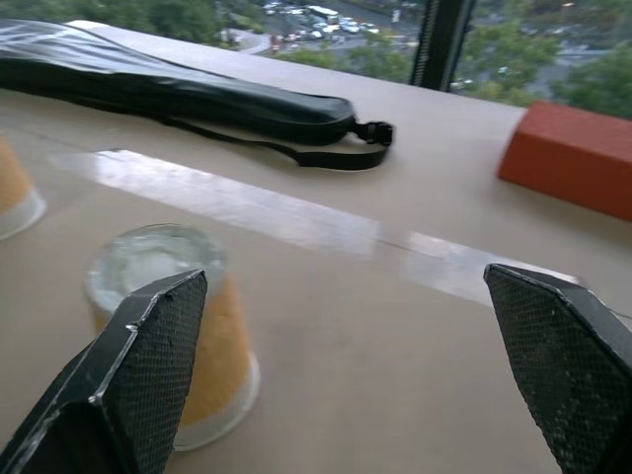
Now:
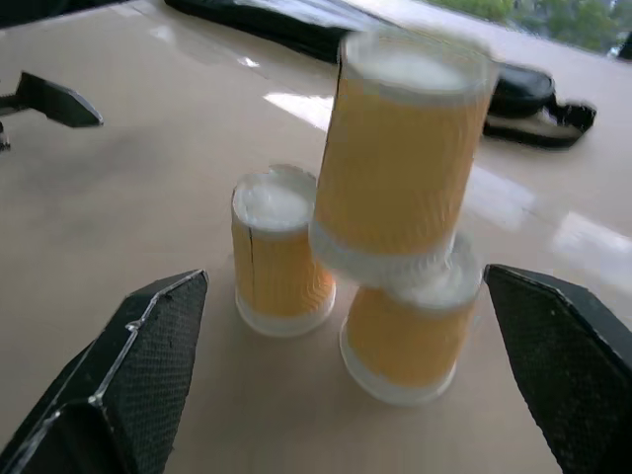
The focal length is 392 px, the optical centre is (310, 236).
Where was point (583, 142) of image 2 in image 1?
[390, 156]
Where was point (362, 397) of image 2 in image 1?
out of view
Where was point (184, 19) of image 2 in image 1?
out of view
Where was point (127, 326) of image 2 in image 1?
on the gripper
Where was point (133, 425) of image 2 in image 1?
on the gripper
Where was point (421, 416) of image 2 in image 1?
out of view
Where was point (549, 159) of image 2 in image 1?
[362, 178]
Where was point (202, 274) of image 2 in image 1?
on the gripper
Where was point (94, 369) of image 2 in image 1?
on the gripper
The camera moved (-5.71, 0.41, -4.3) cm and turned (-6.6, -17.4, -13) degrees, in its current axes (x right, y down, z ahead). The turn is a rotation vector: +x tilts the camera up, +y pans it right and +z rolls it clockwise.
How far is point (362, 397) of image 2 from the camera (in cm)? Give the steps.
In image 1: out of view, so can't triangulate
Depth by eye ≈ 21.5 cm
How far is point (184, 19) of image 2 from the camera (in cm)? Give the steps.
In image 1: out of view, so can't triangulate
Depth by eye ≈ 58.7 cm
